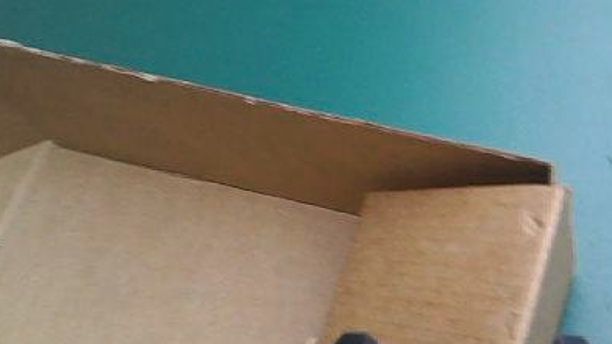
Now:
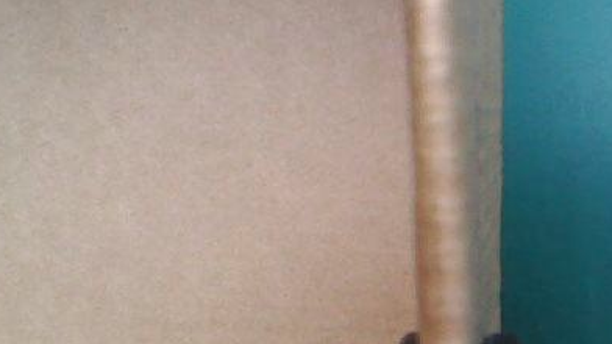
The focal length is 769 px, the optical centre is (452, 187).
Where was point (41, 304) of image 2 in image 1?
out of view
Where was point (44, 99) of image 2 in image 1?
out of view
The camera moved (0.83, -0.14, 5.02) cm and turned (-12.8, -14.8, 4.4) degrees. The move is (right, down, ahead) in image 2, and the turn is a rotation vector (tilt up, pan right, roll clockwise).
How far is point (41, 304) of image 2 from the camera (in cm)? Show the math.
In image 1: out of view, so can't triangulate
Depth: about 20.7 cm
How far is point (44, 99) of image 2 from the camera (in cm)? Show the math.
In image 1: out of view, so can't triangulate
Depth: about 20.2 cm
